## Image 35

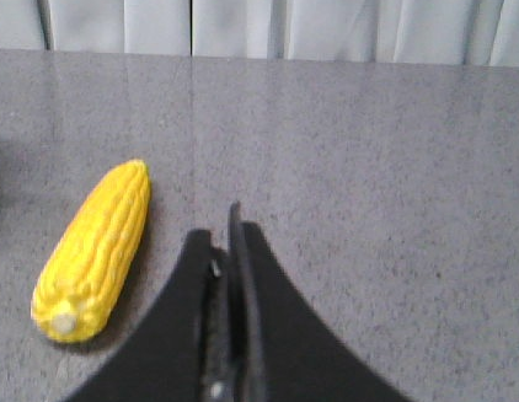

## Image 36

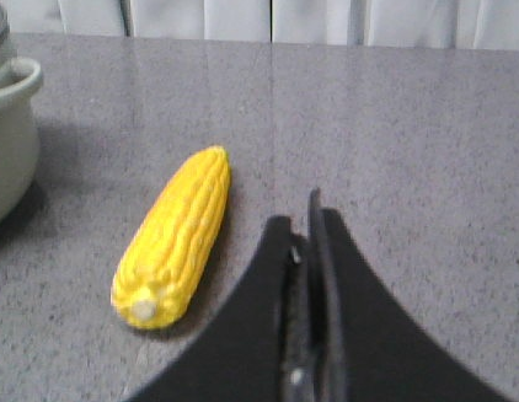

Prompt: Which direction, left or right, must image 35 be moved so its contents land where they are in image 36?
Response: right

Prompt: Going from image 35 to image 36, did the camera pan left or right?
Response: left

